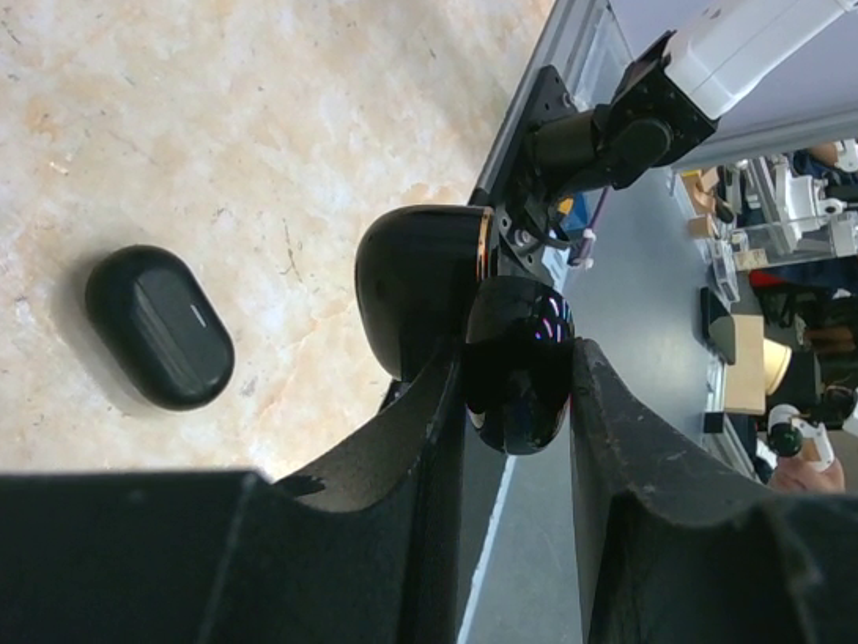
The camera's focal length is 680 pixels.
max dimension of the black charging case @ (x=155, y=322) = 0.065 meters
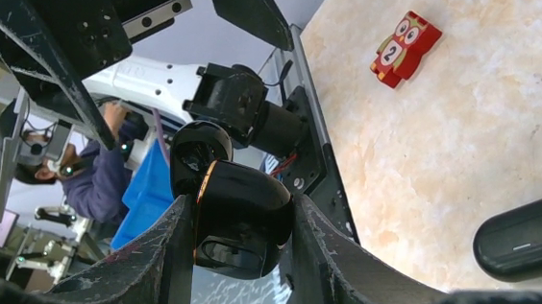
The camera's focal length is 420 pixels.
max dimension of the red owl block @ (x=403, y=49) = 0.069 meters
